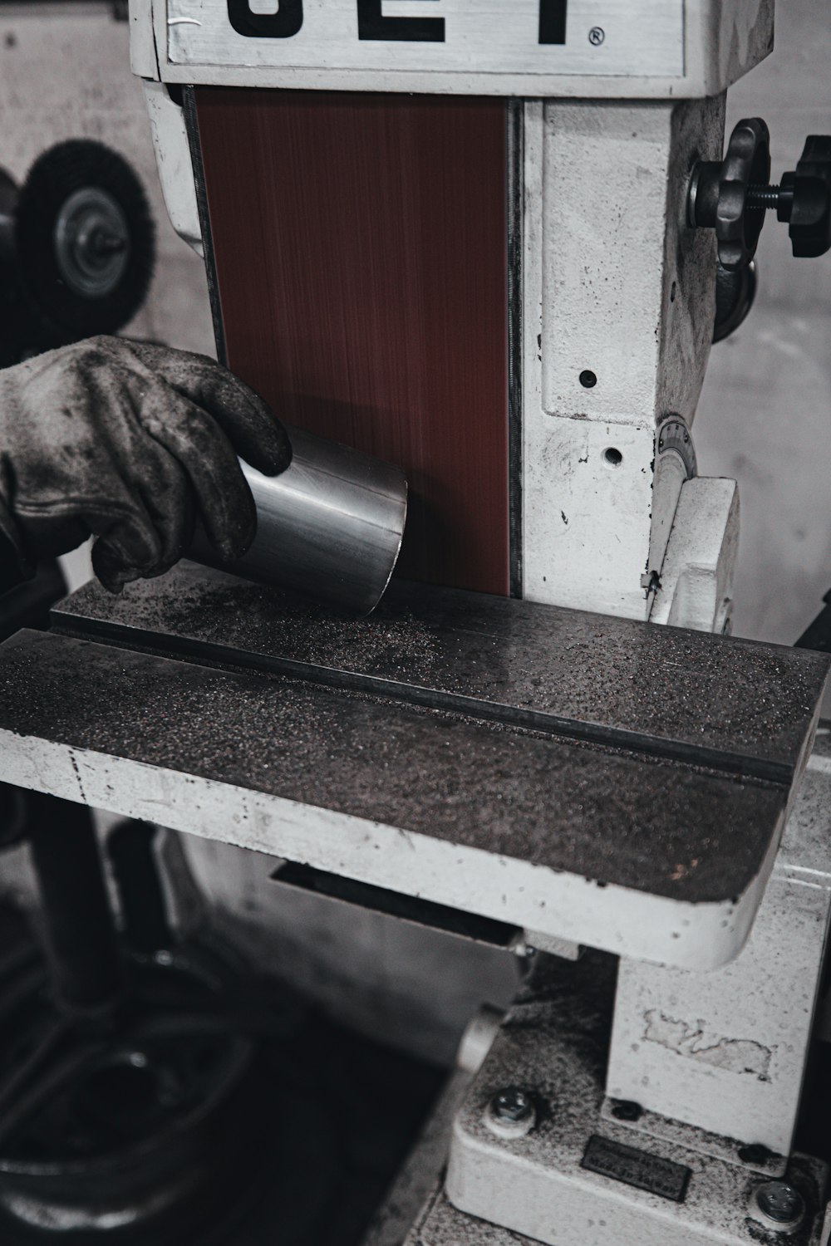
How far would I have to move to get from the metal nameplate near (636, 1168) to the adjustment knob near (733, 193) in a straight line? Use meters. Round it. Around 0.48 meters
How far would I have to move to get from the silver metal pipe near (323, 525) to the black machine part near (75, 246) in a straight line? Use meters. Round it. Around 0.50 meters
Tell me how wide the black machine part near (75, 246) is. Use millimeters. Around 143 millimeters
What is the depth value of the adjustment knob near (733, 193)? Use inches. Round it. Around 30 inches
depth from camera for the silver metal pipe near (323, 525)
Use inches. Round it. Around 32 inches
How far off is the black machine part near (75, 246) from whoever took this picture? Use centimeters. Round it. Around 122 centimeters
